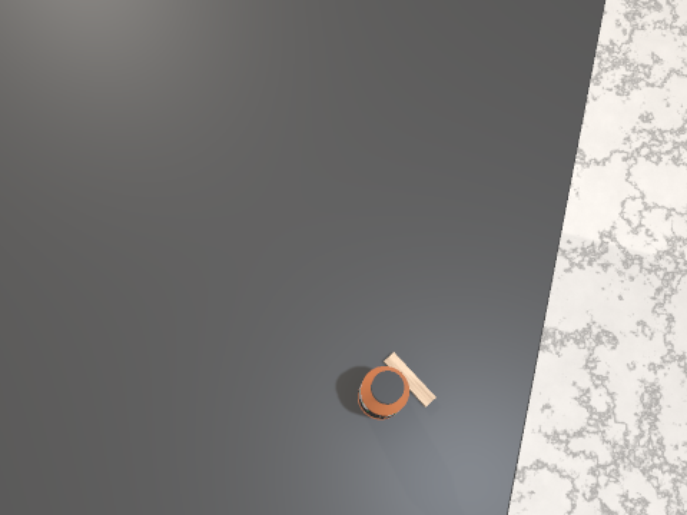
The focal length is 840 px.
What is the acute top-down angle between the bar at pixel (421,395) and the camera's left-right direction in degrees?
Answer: 47°
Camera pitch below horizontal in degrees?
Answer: 75°
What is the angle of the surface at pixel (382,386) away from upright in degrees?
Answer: 90°
